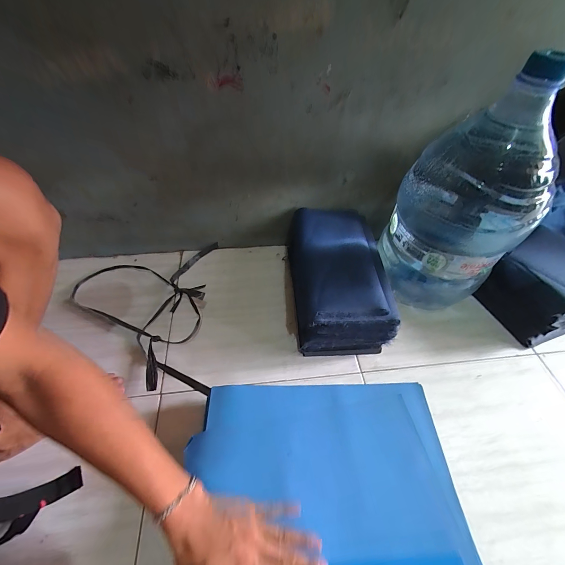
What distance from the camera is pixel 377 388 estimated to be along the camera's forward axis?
0.48m

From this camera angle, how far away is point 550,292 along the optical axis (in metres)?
0.54

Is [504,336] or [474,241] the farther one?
[504,336]

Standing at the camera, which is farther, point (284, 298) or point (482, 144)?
point (284, 298)

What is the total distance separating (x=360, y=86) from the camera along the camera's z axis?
1.632 ft

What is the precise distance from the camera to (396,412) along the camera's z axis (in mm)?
455

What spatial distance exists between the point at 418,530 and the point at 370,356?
0.929 feet

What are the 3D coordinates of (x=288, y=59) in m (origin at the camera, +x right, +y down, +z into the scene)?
(0.009, -0.360, 0.447)

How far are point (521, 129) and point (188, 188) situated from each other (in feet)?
2.02

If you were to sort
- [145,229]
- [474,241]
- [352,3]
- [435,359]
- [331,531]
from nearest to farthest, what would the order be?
[331,531]
[352,3]
[474,241]
[435,359]
[145,229]

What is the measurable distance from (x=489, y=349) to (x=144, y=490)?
0.68 metres

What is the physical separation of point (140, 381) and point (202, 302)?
0.685 ft

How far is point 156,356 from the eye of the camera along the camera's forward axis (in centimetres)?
57.8

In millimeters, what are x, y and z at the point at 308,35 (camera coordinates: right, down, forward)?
(42, -401, 451)

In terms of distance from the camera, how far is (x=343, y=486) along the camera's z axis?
39.7 cm

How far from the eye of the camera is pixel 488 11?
1.484 feet

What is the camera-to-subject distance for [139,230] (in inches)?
27.50

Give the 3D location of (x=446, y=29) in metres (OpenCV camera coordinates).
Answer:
(0.265, -0.409, 0.449)

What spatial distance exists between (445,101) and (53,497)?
978mm

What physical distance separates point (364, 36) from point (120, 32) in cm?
36.6

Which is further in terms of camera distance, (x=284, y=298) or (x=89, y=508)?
(x=284, y=298)

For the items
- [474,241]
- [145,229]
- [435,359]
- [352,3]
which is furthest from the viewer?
[145,229]

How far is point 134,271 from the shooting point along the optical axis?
0.72 meters
